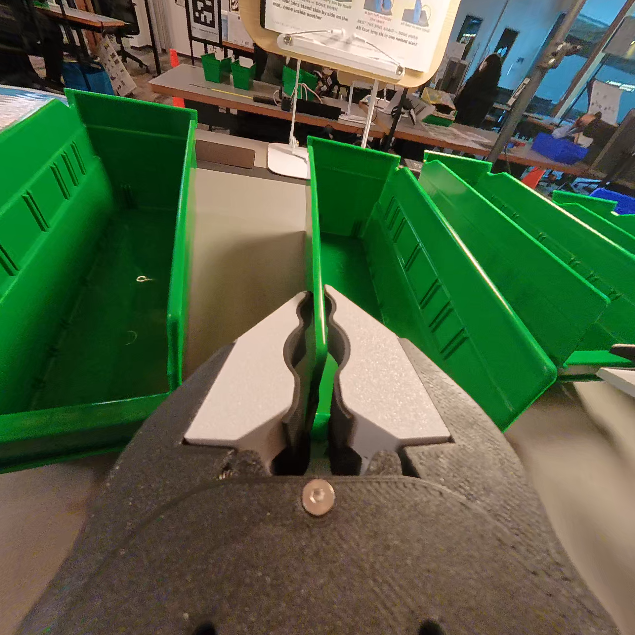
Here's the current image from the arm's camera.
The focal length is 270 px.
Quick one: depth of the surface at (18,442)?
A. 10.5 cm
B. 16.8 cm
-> A
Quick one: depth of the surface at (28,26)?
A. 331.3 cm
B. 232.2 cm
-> B
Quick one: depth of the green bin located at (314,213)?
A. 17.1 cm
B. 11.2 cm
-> A
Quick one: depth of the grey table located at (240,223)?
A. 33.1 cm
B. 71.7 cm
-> A
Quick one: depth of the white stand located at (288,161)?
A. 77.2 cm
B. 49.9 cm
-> B
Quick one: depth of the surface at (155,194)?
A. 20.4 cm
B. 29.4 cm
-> B
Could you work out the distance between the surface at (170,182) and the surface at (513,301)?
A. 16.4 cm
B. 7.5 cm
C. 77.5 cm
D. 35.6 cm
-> D
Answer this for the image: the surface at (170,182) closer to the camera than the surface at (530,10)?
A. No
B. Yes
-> B
